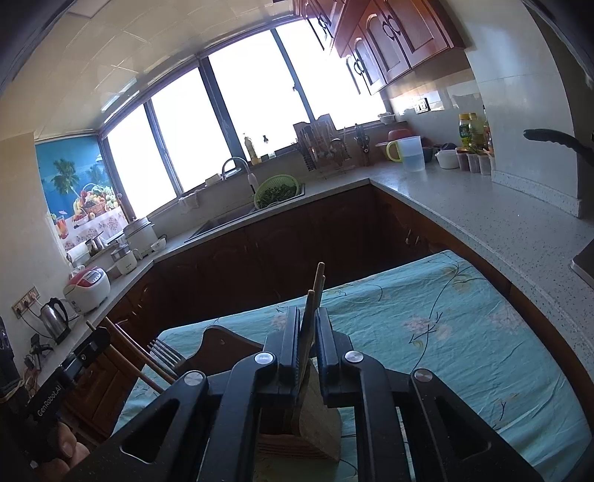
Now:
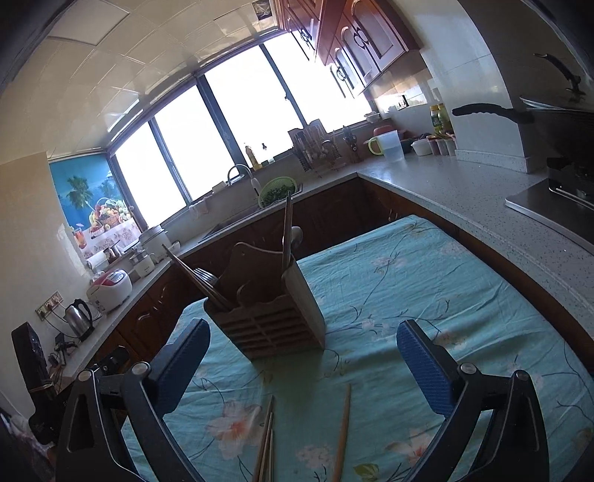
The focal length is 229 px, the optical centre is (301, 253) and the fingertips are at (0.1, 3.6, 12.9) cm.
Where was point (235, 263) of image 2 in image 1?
[212, 351]
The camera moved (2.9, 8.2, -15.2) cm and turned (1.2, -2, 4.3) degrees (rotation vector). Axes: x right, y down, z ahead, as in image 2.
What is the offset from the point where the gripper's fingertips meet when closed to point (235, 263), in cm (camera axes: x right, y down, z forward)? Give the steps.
Same point in image 1: (212, 351)
Lens distortion: too large to triangulate
Estimated depth ≈ 33.2 cm
Right of the camera ≈ -9.9 cm
Down from the camera ≈ 1.5 cm
Offset = (right, down, depth) − fingertips = (-9.9, 1.5, 33.2) − (0.1, 3.6, 12.9) = (-10.0, -2.1, 20.3) cm
If I closed now, would that point be between the fingertips? no
